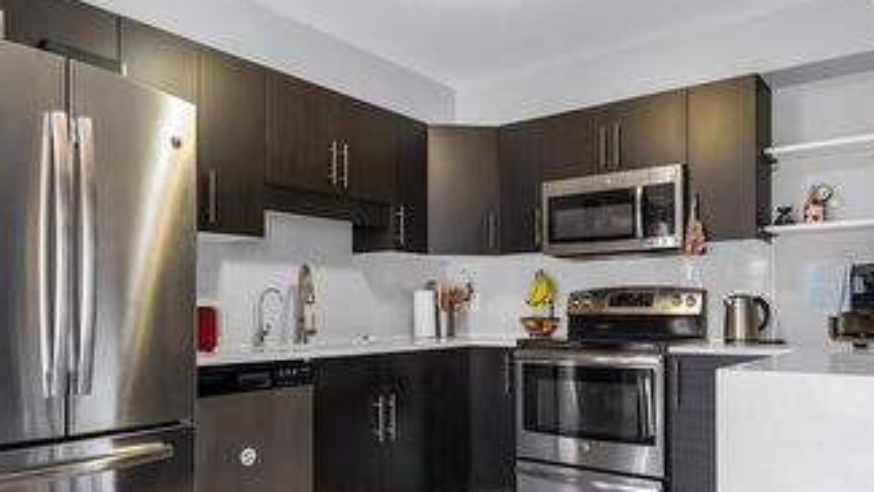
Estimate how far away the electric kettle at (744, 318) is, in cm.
348.2
